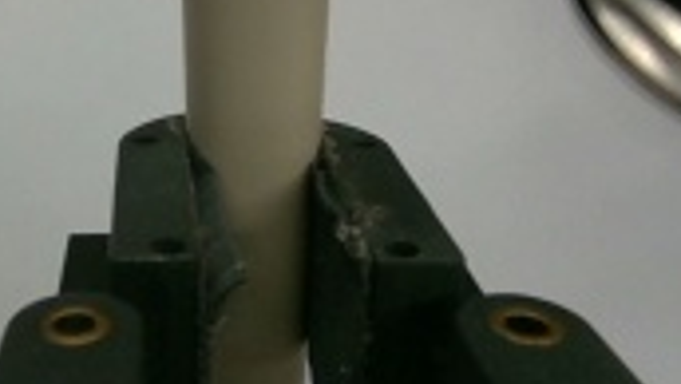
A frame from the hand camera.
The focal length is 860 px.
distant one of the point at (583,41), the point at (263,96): the point at (583,41)
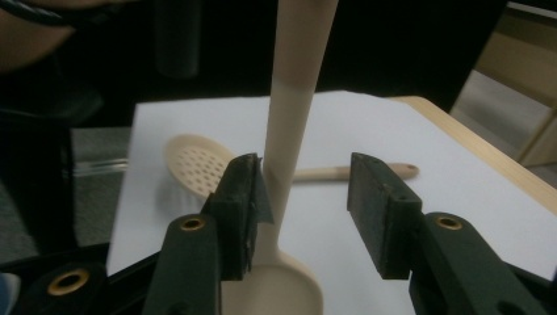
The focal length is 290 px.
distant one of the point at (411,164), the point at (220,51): the point at (220,51)
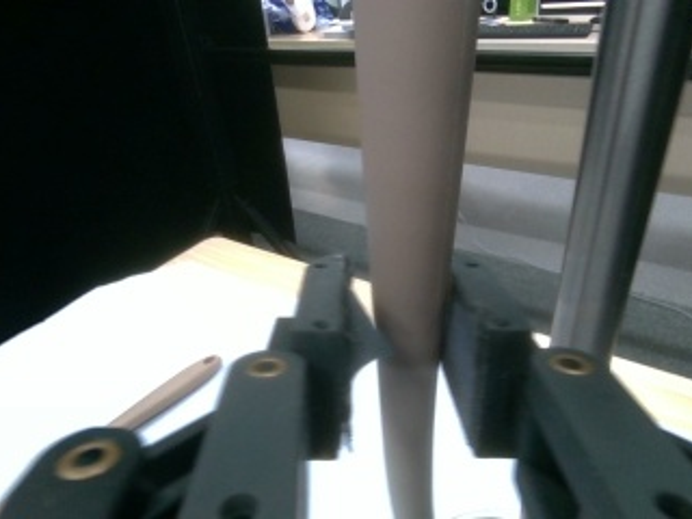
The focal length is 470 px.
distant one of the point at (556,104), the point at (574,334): the point at (556,104)
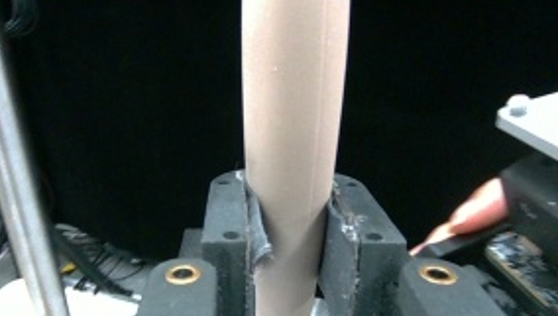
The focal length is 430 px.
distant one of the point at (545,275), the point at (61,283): the point at (61,283)
